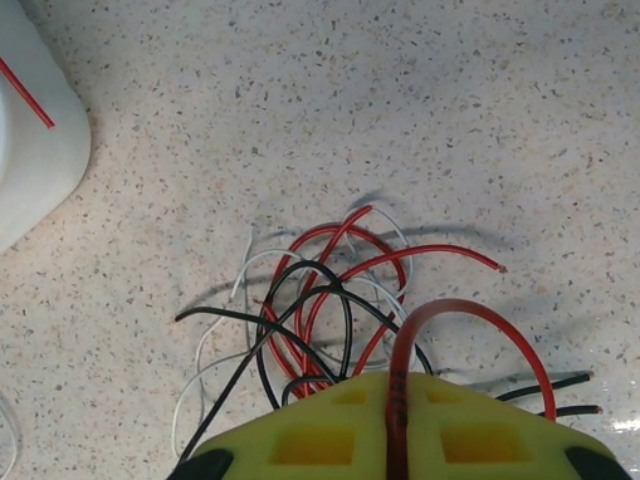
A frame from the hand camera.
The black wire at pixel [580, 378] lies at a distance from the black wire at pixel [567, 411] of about 0.6 in.
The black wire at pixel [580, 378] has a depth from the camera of 8.8 in.
